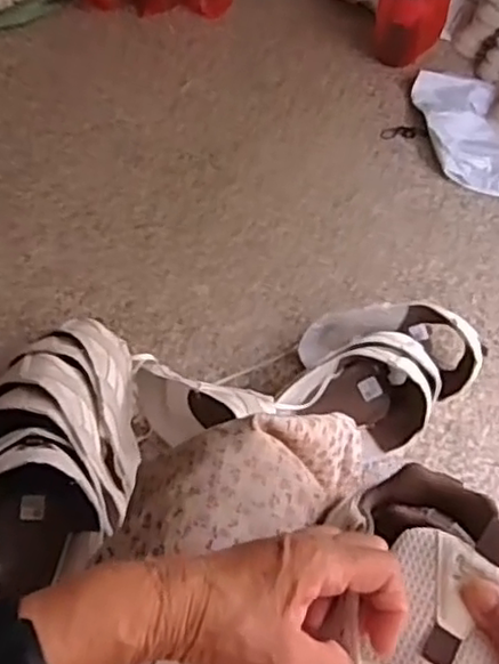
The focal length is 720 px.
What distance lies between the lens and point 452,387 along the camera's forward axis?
99.9 centimetres

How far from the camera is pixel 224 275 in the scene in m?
1.152

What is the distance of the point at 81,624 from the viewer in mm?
319

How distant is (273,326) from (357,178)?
39.5 cm

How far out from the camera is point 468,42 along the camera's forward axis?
1.652 meters

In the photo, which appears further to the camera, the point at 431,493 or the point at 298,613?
the point at 431,493

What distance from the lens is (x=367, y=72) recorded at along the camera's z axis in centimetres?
155.0

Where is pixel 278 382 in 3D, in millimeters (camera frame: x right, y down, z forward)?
(40, 71, 1036)

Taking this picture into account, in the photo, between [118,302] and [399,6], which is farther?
[399,6]

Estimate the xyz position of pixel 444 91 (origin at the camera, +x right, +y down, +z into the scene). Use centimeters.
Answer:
(39.8, -49.1, 146.7)

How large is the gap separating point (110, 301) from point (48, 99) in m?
0.527

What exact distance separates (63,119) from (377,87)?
2.145 ft

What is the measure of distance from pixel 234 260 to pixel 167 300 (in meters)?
0.140

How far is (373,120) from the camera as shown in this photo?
1436 mm

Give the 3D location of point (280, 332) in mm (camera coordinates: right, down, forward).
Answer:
(46, 0, 1090)

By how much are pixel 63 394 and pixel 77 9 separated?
1.085m

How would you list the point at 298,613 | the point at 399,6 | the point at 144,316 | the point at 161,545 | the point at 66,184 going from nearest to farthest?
1. the point at 298,613
2. the point at 161,545
3. the point at 144,316
4. the point at 66,184
5. the point at 399,6

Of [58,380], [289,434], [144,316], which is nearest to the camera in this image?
[289,434]

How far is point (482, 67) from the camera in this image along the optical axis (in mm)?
1584

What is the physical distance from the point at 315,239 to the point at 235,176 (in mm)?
205

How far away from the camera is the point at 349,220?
1253 mm

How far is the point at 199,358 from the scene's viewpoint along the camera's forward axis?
3.442 ft

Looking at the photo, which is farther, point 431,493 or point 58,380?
point 58,380
